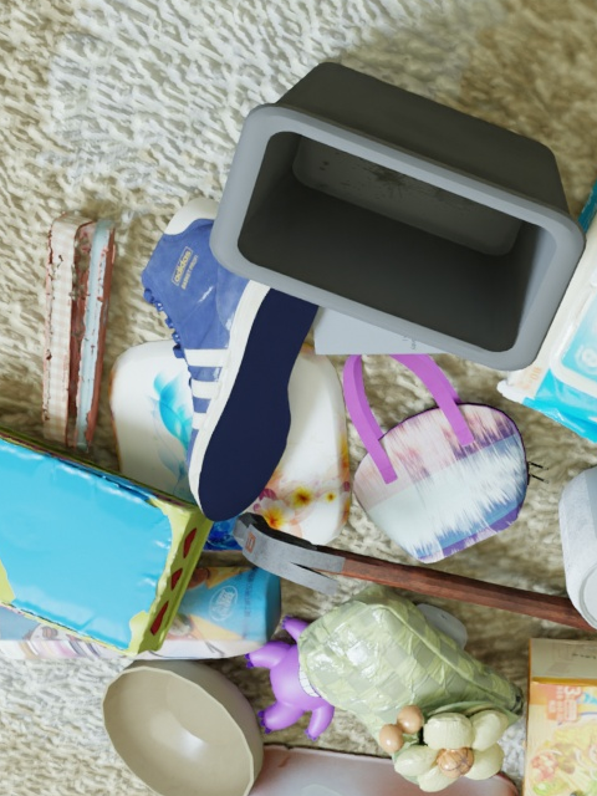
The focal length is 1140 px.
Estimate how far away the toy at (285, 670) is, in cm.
96.6
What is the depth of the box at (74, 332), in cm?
85.5
